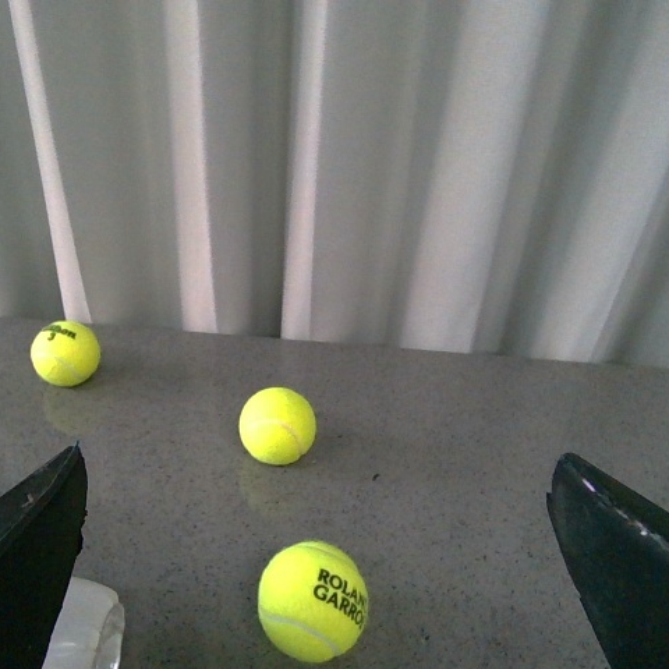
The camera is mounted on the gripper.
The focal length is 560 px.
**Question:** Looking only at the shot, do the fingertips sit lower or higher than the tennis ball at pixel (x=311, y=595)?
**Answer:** Higher.

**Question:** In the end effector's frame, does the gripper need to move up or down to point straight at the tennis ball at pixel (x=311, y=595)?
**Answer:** Down.

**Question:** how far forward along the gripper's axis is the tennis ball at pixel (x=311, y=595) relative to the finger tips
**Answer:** 0.121 m.

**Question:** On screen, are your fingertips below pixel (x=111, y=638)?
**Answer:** No.

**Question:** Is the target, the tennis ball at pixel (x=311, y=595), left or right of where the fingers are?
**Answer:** Right.

